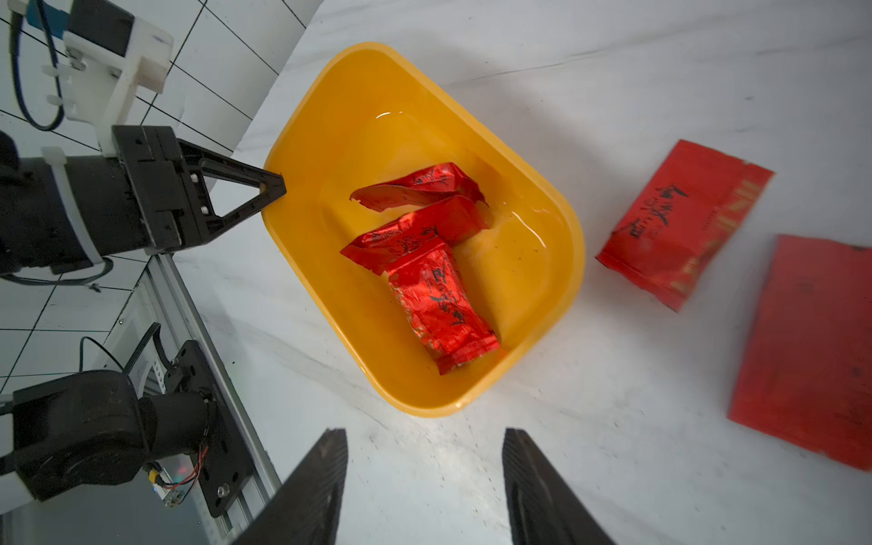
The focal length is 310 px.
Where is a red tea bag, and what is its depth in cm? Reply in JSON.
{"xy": [701, 194], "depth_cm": 19.7}
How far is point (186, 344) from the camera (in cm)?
41.1
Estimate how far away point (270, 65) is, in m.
0.480
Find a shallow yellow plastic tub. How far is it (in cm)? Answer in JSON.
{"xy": [374, 126], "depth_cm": 29.9}
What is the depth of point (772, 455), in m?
0.165
